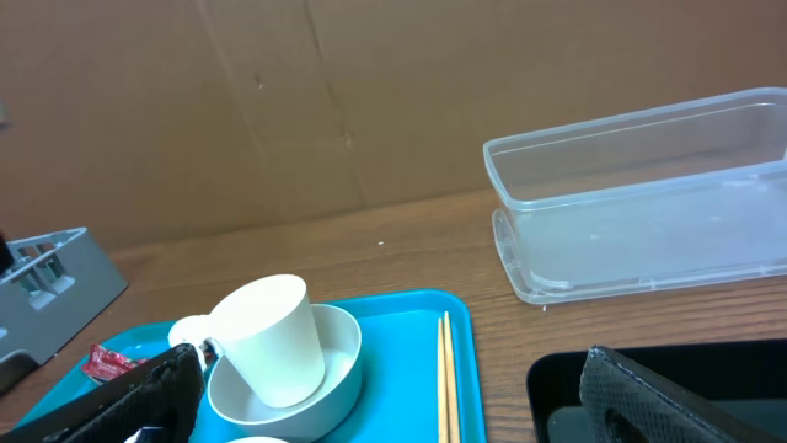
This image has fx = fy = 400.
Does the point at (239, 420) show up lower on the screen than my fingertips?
yes

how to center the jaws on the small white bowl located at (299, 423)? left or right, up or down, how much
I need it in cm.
left: 6 / down: 17

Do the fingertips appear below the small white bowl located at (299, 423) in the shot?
no

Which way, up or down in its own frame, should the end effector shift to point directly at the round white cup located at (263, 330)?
down

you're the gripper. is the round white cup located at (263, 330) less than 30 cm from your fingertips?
yes

